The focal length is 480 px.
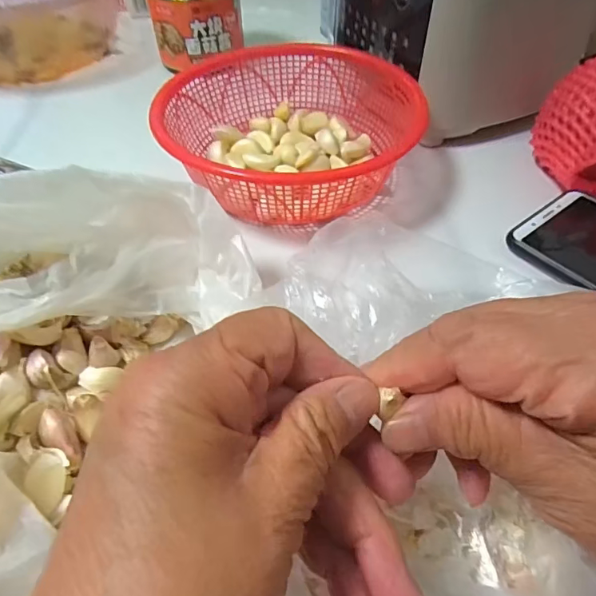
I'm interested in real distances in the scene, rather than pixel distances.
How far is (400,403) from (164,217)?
0.551 feet

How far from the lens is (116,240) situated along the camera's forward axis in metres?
0.240

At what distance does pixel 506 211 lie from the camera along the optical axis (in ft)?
1.026

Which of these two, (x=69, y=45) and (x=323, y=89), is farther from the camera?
(x=69, y=45)

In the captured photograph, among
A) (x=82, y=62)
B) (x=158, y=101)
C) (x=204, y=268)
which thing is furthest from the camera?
(x=82, y=62)

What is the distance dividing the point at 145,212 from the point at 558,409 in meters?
0.210

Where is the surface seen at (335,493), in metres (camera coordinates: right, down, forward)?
(0.011, 0.056, 0.137)

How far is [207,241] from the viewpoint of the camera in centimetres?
23.5

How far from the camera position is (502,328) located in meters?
0.124

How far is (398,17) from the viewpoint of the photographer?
12.90 inches

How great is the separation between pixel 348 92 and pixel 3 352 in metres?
0.297

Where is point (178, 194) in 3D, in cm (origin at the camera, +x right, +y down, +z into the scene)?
(-5.9, -5.1, 23.4)

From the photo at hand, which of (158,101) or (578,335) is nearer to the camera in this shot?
(578,335)

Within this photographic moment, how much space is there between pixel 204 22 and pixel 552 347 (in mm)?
424

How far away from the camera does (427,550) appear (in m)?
0.177

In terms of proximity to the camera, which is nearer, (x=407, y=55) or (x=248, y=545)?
(x=248, y=545)

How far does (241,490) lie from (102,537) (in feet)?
0.095

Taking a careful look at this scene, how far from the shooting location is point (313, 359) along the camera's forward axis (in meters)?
0.140

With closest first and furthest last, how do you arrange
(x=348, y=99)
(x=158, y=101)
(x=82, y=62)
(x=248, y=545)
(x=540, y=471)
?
(x=248, y=545), (x=540, y=471), (x=158, y=101), (x=348, y=99), (x=82, y=62)

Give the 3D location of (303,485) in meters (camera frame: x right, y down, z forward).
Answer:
(0.001, 0.045, 0.115)

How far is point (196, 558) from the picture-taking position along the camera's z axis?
9.1cm

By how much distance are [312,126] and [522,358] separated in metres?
0.296

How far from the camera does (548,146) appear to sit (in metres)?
0.320
